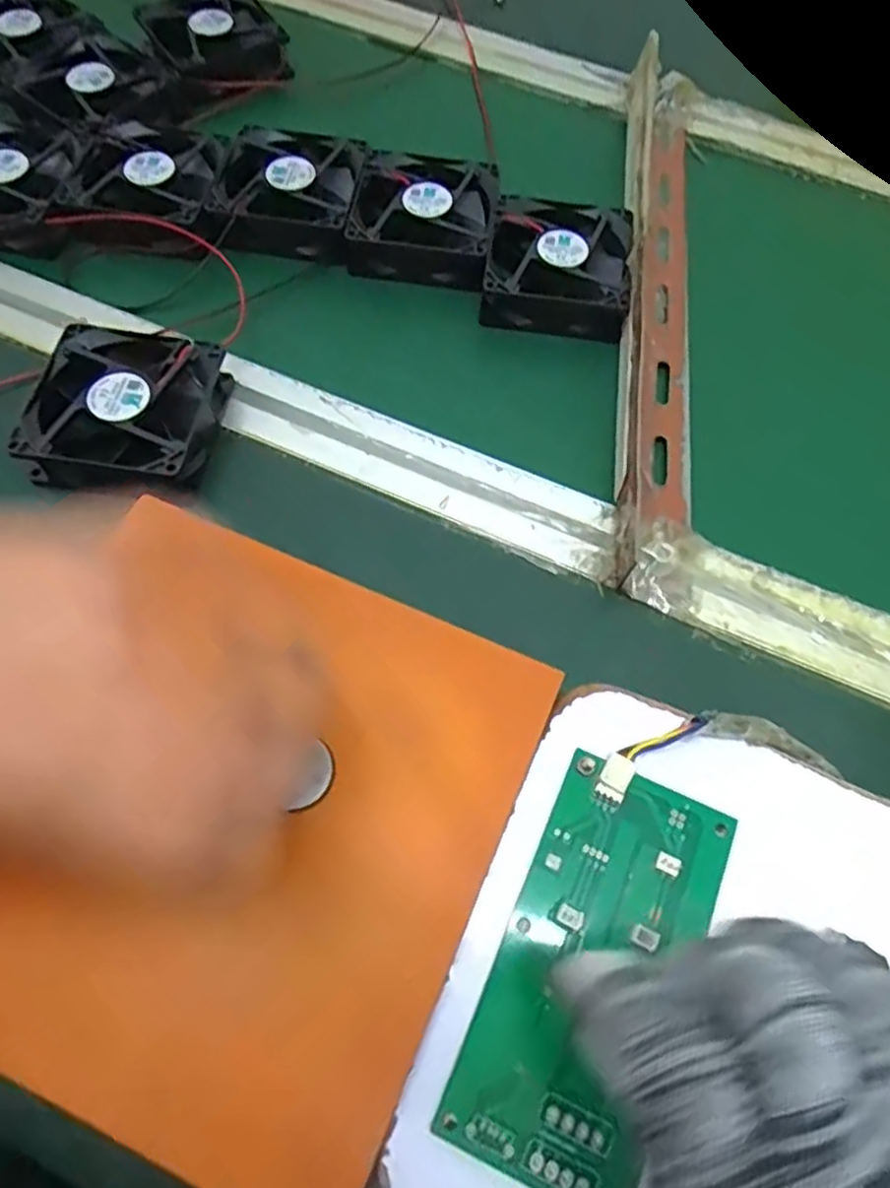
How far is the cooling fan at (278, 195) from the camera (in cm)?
42.7
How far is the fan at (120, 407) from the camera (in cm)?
34.6
